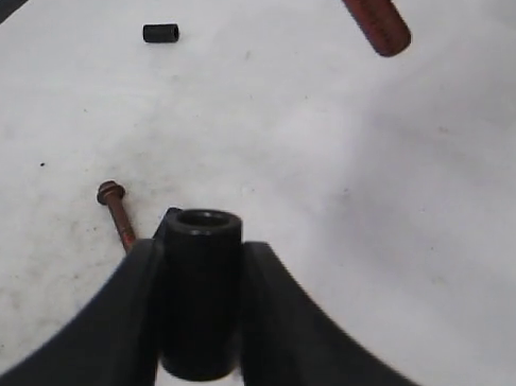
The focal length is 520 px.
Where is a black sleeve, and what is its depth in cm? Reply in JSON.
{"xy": [198, 305], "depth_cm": 10.6}
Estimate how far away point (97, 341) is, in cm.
7.5
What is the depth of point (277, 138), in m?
0.386
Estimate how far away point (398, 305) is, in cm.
27.4
